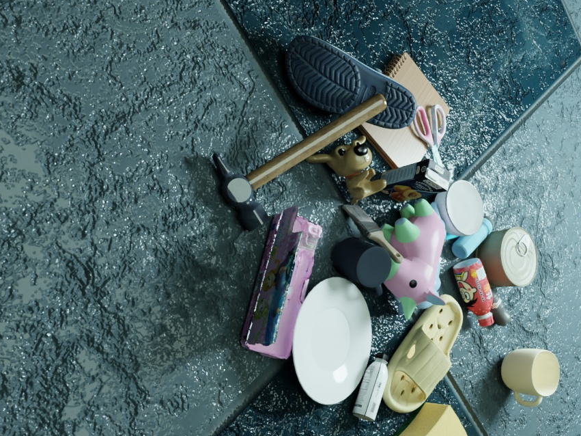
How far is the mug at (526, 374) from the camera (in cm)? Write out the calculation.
Opposite edges: (500, 374), (560, 374)
Real size ≈ 12.6 cm
Size in pixels = 560 - 500 = 60 px
Focal length ≈ 630 px
Distance from the camera = focal length · real size / size in pixels = 630 · 12.6 / 60 = 132.3 cm
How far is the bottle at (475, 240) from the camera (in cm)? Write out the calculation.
Opposite edges: (454, 255), (492, 218)
Real size ≈ 11.1 cm
Size in pixels = √((492 - 454)² + (255 - 218)²) = 53 px
Distance from the camera = focal length · real size / size in pixels = 630 · 11.1 / 53 = 131.9 cm
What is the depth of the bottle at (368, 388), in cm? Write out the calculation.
Opposite edges: (381, 357), (362, 419)
Real size ≈ 11.4 cm
Size in pixels = √((381 - 362)² + (419 - 357)²) = 65 px
Distance from the camera = focal length · real size / size in pixels = 630 · 11.4 / 65 = 110.5 cm
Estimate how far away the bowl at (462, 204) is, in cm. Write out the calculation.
Opposite edges: (460, 179), (460, 236)
Real size ≈ 11.4 cm
Size in pixels = 236 - 179 = 57 px
Distance from the camera = focal length · real size / size in pixels = 630 · 11.4 / 57 = 126.0 cm
